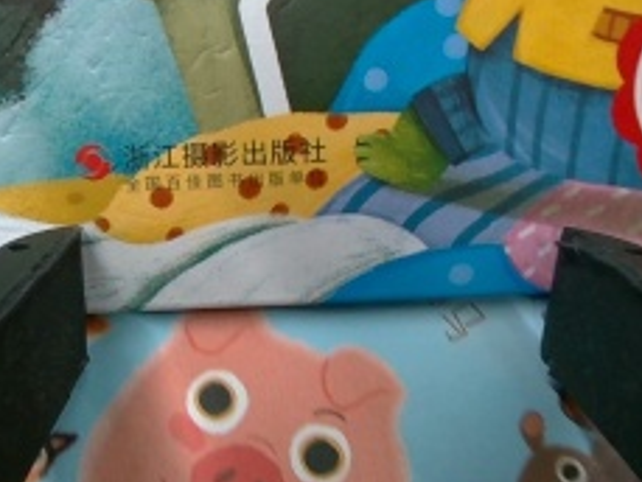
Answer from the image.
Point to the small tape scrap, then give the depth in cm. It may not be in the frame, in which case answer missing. missing
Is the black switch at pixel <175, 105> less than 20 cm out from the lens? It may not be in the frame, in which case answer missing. missing
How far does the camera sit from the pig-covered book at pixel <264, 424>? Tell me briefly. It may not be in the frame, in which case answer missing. In this image, the depth of the pig-covered book at pixel <264, 424> is roughly 9.6 cm.
